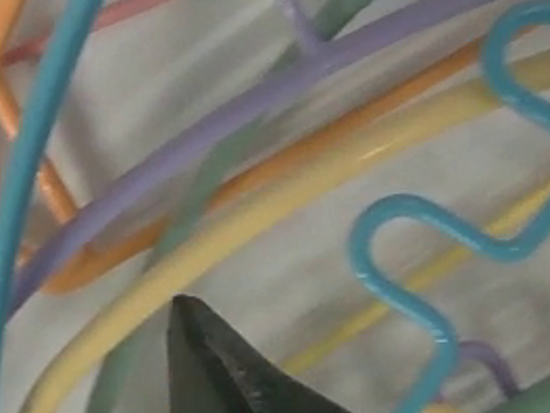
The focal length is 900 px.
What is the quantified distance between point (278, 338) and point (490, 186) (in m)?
0.068

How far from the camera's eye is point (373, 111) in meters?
0.239

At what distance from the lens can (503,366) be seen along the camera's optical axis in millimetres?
256

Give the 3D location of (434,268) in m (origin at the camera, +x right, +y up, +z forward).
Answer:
(0.040, -0.016, 0.255)

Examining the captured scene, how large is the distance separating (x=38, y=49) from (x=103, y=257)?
5.7 cm

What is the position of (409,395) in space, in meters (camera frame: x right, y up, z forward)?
(0.036, -0.053, 0.268)

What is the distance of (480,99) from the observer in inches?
8.16

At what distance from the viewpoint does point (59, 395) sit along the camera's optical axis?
20.6 cm

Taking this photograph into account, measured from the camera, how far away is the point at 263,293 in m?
0.250

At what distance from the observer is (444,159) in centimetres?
25.0

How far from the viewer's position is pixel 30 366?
9.55 inches

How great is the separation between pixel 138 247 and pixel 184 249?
0.122ft

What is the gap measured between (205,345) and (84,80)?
131 mm

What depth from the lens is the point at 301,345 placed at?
0.837 feet

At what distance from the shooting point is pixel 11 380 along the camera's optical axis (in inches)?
9.55

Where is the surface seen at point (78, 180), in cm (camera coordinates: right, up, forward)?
(-5.2, 0.7, 23.5)

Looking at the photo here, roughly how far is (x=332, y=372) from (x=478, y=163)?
0.068 m
